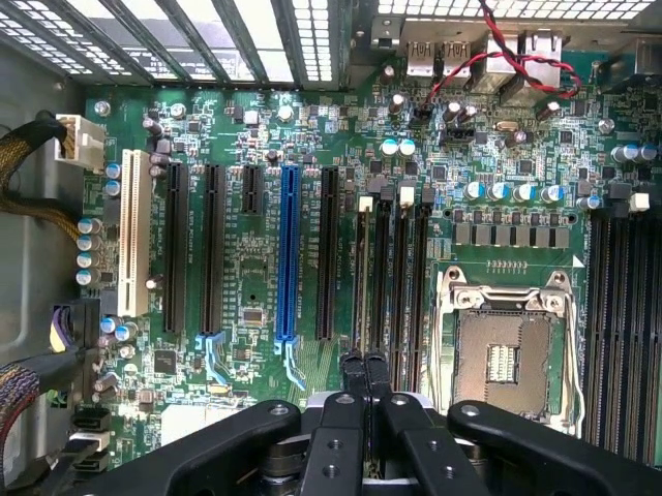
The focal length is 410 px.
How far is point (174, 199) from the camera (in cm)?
21.1
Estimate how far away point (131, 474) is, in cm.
7.5
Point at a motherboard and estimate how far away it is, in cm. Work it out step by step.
Pixel: (274, 233)
Endpoints: (78, 274), (590, 241)
Size in the image = sqrt((590 - 78)^2 + (274 - 241)^2) = 513 px
True size ≈ 27.3 cm
Distance from the camera = focal length * true size / size in the image = 410 * 27.3 / 513 = 21.8 cm
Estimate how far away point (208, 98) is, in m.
0.22
